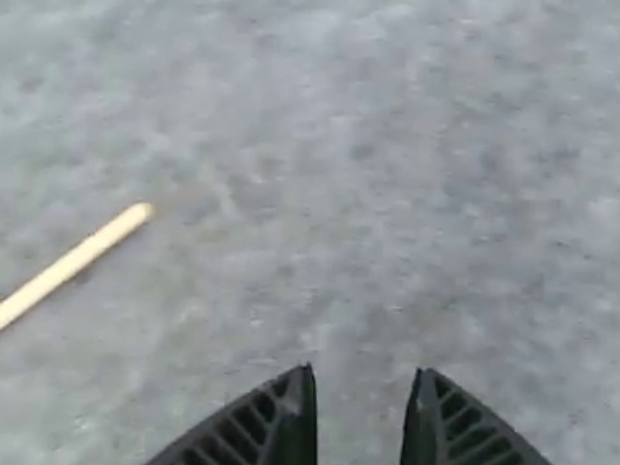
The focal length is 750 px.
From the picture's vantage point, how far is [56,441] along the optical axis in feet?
0.641

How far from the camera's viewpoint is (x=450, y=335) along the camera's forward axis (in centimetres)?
19.6

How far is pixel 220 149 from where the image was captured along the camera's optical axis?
0.225 meters

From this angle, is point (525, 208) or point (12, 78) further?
point (12, 78)

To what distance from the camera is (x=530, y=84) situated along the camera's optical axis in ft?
0.734

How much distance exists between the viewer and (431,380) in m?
0.129

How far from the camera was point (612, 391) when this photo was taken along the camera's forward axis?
7.34 inches

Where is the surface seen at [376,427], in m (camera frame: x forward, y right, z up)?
(0.188, 0.017, -0.050)

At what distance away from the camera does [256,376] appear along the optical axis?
19.6 cm

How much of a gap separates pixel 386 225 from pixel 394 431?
57 mm

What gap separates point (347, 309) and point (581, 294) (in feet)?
0.207

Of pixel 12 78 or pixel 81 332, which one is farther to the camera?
pixel 12 78

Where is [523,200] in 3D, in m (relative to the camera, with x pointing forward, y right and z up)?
(0.209, 0.060, 0.009)

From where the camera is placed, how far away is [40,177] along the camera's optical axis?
0.228 metres

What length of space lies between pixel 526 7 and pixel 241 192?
10.6cm

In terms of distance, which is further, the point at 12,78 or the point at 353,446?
the point at 12,78

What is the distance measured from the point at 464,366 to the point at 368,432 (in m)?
0.030

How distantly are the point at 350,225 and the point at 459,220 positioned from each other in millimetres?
31

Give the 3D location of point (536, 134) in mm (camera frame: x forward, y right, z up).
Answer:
(217, 66, 29)

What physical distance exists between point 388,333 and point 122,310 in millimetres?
73

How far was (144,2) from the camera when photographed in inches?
9.87
